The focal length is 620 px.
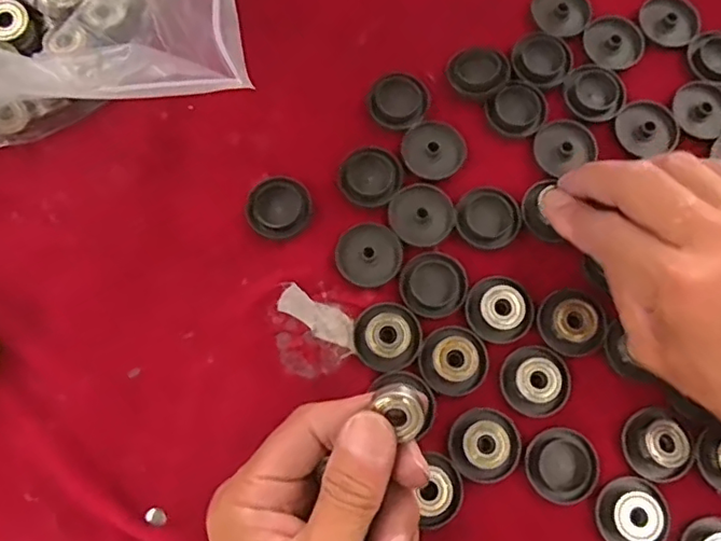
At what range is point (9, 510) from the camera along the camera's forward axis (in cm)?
28.1

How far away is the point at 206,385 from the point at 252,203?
0.307 feet

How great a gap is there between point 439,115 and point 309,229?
0.306 feet

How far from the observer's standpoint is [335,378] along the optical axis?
1.001 ft

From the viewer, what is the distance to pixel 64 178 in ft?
1.085

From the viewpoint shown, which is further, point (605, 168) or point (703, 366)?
point (605, 168)

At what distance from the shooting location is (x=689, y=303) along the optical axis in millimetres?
233

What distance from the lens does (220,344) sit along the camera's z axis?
1.002ft

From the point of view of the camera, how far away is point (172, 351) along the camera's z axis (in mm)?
304

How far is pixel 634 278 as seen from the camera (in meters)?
0.251

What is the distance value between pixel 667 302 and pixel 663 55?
0.178 m

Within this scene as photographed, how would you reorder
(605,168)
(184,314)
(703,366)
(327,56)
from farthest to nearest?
(327,56) → (184,314) → (605,168) → (703,366)

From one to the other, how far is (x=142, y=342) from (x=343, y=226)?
11.5cm

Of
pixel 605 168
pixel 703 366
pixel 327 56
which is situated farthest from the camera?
pixel 327 56

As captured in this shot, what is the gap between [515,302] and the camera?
0.300 meters

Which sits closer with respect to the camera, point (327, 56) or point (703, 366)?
point (703, 366)

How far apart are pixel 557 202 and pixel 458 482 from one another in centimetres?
14.2

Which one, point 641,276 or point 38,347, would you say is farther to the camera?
point 38,347

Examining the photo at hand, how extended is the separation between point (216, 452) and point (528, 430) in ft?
0.488

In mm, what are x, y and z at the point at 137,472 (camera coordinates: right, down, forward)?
(-104, 95, 289)

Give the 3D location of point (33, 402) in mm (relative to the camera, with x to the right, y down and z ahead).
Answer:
(-157, 63, 297)

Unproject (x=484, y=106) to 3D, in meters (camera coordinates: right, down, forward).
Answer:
(0.067, -0.088, 0.332)

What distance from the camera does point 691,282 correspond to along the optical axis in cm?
23.2
